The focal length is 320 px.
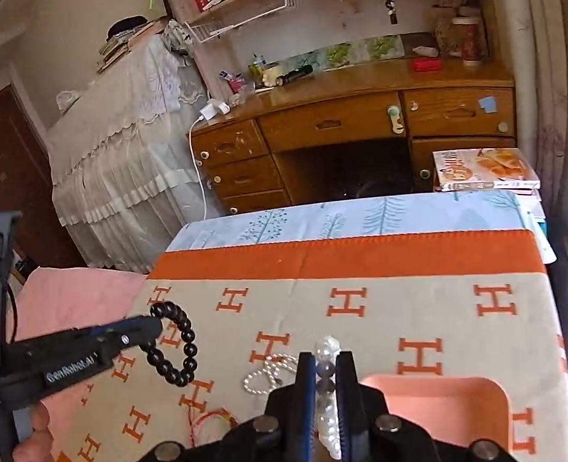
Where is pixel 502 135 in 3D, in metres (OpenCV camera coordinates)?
(0.617, -0.306, 0.738)

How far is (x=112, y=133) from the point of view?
1391mm

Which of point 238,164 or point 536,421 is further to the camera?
point 238,164

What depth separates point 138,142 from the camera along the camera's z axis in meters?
1.281

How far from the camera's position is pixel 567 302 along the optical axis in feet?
1.982

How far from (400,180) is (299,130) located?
0.421 m

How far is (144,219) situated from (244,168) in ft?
2.230

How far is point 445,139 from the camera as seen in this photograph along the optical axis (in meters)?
0.840

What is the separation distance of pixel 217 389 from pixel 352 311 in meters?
0.186

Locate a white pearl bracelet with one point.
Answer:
(329, 419)

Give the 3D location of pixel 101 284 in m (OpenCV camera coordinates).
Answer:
(-0.646, 0.160, 0.971)

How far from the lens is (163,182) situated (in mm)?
1307

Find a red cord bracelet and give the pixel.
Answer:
(209, 422)

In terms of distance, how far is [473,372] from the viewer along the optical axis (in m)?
0.237

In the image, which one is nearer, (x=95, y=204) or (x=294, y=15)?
(x=294, y=15)

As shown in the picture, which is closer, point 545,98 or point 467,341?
point 467,341

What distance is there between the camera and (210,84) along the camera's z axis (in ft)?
4.355

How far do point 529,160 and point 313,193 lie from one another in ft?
2.830

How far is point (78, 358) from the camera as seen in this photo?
0.443 ft

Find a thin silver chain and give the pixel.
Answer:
(266, 372)
